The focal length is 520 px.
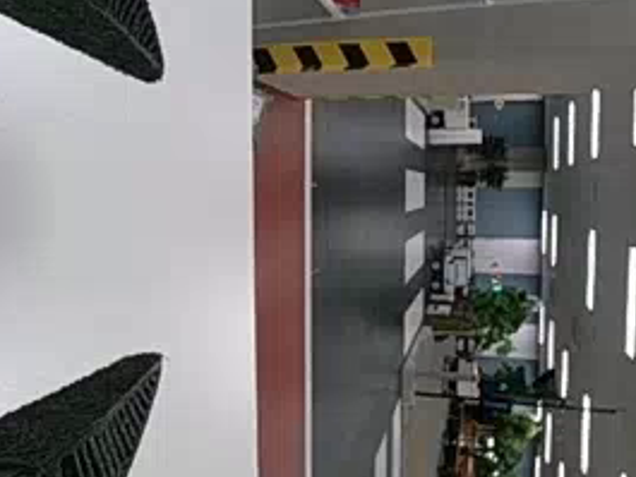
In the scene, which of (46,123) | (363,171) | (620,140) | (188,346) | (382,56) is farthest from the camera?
(620,140)

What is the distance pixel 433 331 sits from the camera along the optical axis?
855.4 cm

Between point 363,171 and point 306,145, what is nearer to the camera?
point 306,145

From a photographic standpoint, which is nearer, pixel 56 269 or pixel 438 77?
pixel 56 269

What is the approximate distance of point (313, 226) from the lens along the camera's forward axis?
332.5 cm

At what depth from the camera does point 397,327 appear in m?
6.179

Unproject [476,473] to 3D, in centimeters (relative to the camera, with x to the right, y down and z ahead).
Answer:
(328.2, 485.5, 1060.5)

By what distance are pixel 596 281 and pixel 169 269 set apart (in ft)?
27.573

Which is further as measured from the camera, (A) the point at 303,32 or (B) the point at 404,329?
(B) the point at 404,329

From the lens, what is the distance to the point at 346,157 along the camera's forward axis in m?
4.017

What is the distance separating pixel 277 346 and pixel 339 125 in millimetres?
1725

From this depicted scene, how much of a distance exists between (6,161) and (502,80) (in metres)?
2.261

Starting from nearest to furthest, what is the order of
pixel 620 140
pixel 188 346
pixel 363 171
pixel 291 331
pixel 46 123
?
pixel 46 123 < pixel 188 346 < pixel 291 331 < pixel 363 171 < pixel 620 140

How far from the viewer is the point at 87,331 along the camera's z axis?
0.302 meters

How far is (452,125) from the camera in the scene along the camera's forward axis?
29.044 ft

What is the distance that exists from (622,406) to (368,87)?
18.736 feet

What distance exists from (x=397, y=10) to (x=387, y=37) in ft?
0.420

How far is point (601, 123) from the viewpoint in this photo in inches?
289.42

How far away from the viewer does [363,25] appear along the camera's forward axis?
1.933 metres

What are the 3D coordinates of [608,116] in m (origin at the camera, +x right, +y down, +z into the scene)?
(4.134, -1.742, 6.924)

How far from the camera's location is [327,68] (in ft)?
6.755

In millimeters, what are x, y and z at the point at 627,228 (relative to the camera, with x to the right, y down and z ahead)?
(3745, -111, 5915)

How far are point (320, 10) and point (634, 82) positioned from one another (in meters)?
1.441
